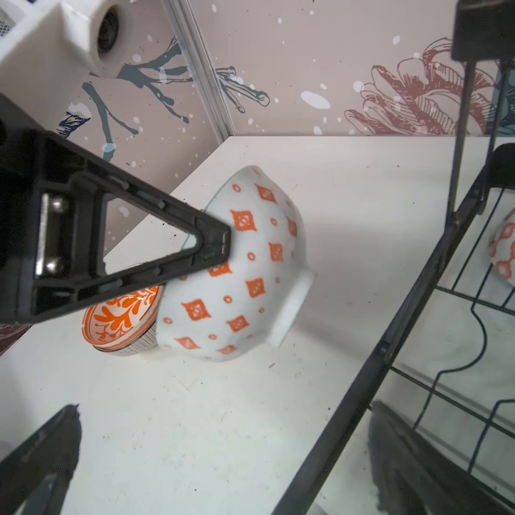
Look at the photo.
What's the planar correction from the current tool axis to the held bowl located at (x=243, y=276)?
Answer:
In gripper coordinates, pointing the fingers straight at the held bowl located at (x=243, y=276) calls for a shift of 0.7 centimeters to the right and 2.1 centimeters up.
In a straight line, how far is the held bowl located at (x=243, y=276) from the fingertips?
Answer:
I estimate 5.5 centimeters.
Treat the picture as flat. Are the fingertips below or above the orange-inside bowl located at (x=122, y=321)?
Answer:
The fingertips appear below the orange-inside bowl located at (x=122, y=321) in the picture.
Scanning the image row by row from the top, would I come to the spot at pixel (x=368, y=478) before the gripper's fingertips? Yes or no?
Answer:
No.
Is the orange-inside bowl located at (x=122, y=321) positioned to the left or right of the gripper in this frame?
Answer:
The answer is left.
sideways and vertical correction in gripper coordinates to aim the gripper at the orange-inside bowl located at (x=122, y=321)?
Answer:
Shift 14.4 centimeters to the left and 16.7 centimeters down.
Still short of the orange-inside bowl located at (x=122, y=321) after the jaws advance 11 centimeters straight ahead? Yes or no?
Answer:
Yes.
